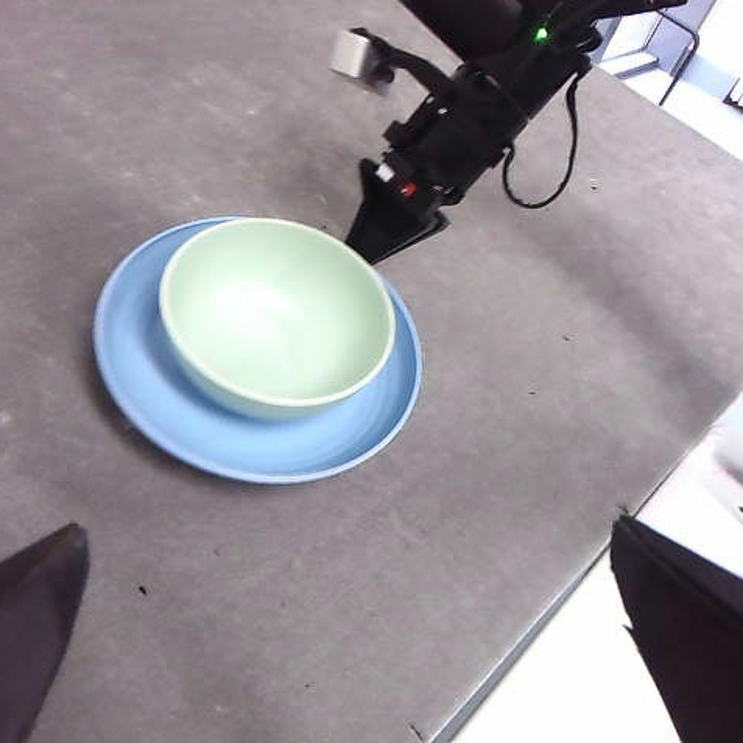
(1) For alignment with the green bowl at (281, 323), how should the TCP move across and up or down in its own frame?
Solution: left by 5.1 centimeters / down by 6.8 centimeters
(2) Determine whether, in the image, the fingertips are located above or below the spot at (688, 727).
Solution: above
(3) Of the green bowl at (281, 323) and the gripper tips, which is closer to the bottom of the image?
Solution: the gripper tips
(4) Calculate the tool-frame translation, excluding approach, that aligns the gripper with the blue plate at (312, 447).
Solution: left by 2.6 centimeters / down by 12.7 centimeters
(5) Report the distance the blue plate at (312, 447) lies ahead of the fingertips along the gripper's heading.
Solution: 28.7 centimeters
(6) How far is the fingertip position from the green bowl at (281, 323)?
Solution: 37.0 centimeters
